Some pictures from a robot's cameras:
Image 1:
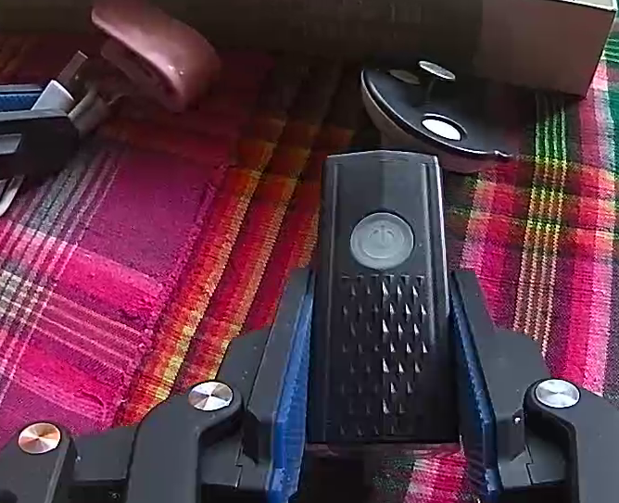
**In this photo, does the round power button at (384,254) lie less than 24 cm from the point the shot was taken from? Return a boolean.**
True

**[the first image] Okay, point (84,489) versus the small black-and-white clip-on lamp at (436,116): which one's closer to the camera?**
That's point (84,489).

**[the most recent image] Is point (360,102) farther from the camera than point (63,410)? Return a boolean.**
True

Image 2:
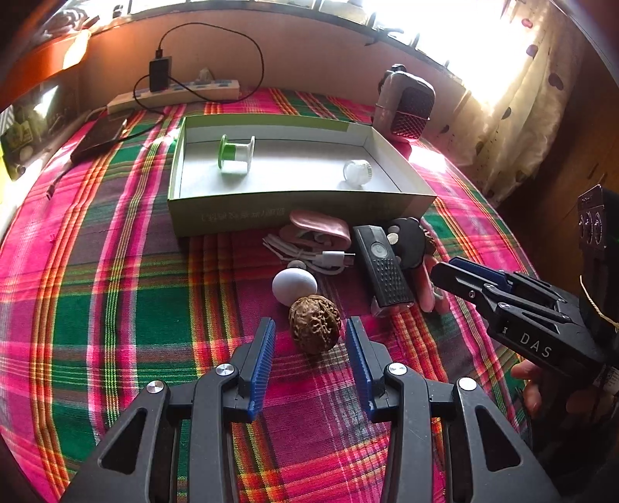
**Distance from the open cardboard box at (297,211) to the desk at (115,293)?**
Estimated: 13.8 cm.

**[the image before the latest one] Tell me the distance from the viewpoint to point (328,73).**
17.3 cm or so.

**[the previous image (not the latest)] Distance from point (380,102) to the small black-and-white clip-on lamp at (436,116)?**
Estimated: 1.4 cm.

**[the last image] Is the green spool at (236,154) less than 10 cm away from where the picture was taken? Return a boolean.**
False

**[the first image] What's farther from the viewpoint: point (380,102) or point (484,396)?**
Looks like point (380,102).

